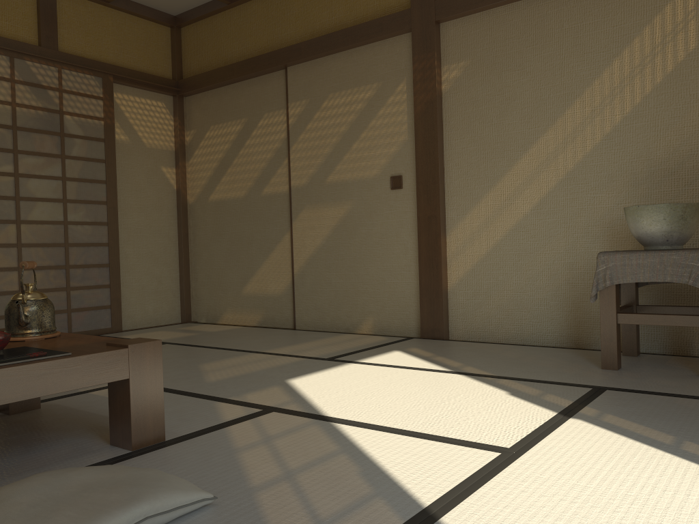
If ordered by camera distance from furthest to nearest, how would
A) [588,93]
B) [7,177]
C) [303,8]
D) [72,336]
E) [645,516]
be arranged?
[303,8] → [7,177] → [588,93] → [72,336] → [645,516]

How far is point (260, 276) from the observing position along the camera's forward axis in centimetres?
544

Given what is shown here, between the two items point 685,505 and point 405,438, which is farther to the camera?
point 405,438

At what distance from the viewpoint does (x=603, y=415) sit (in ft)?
7.31

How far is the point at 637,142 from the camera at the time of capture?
3517mm

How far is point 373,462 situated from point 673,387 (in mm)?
1558

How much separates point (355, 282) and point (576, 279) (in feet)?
5.60

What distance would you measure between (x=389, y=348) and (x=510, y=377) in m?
1.11

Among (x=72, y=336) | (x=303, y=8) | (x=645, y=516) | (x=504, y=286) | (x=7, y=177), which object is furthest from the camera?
(x=303, y=8)

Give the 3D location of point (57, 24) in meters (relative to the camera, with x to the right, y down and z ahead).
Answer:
(-2.43, -1.98, 5.03)

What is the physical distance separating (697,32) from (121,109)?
4.53 m

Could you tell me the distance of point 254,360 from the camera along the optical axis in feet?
11.9

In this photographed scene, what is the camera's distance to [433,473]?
1.70 m

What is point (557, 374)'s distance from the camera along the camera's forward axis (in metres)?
2.97

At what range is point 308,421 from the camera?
227 cm

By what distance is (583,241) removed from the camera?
12.2 feet

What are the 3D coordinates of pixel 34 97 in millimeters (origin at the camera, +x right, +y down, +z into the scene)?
(-2484, -1300, 4773)

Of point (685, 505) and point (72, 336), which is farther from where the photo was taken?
point (72, 336)

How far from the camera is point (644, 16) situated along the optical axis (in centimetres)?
347

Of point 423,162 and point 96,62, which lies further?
point 96,62

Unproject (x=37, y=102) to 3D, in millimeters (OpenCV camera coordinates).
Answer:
(-2471, -1261, 4790)

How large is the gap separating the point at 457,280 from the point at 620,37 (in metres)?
1.81

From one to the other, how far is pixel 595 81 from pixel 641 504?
113 inches
